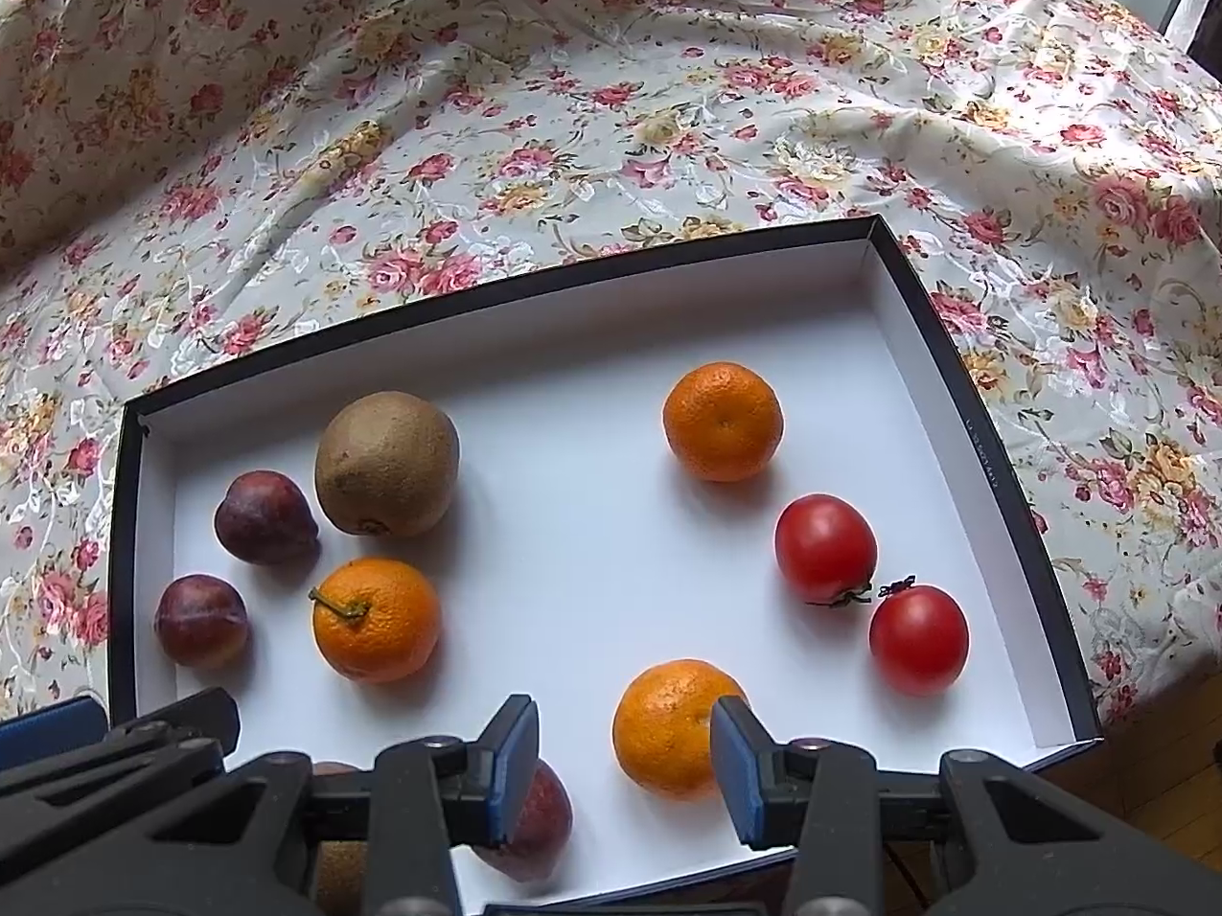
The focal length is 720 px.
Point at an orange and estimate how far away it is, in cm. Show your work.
Position in the image: (664, 706)
Edges: (649, 789), (696, 660)
Apparent span = √((696 - 649)² + (789 - 660)²) = 137 px
Real span ≈ 4.1 cm
Depth = focal length · real span / apparent span = 720 · 4.1 / 137 = 21.5 cm
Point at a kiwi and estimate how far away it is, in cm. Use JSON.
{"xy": [387, 460], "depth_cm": 22.3}
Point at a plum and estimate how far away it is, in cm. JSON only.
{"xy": [265, 520], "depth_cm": 23.7}
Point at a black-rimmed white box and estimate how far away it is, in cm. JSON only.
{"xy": [579, 563], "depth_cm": 25.3}
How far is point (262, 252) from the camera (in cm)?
31.9
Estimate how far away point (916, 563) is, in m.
0.248
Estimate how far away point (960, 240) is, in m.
0.303
